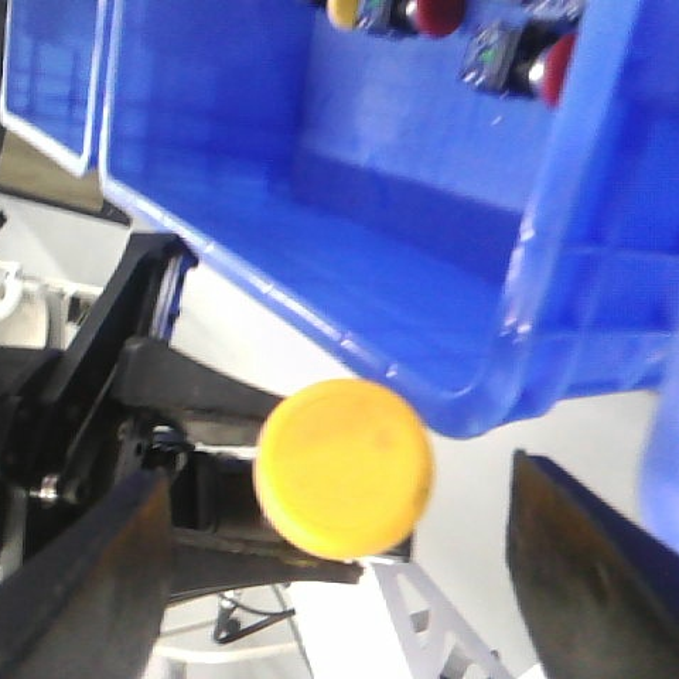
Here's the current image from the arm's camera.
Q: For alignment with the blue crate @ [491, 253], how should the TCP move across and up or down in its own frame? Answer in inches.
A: right: 3.7 inches / down: 1.4 inches
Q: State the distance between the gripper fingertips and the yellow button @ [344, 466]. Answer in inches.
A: 1.5 inches
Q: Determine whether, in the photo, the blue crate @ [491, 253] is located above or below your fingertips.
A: above
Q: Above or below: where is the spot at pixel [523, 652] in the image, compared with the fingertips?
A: below
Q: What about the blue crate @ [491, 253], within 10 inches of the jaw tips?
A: no
